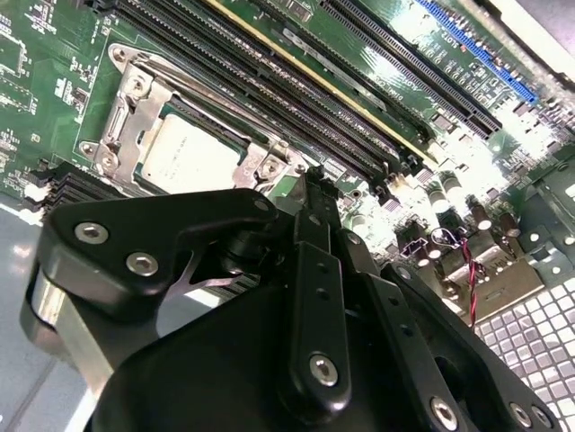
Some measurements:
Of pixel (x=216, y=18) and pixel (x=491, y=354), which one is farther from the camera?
Pixel (x=216, y=18)
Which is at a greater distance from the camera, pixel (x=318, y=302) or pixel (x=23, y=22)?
Pixel (x=23, y=22)
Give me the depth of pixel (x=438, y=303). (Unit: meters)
Approx. 0.108 m
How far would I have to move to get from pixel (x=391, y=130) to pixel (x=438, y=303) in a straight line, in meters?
Approx. 0.074 m
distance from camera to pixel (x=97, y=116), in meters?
Approx. 0.170 m
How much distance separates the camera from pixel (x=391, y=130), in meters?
Approx. 0.148 m
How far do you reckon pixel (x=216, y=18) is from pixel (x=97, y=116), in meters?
Approx. 0.078 m
